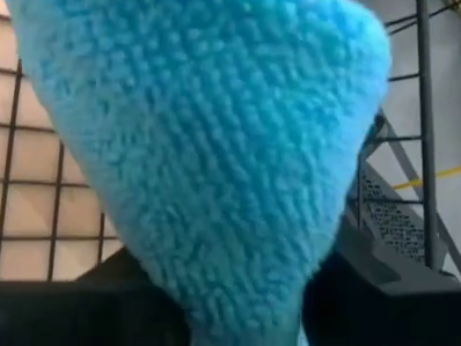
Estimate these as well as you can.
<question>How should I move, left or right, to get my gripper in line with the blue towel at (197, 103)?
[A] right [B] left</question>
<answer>B</answer>
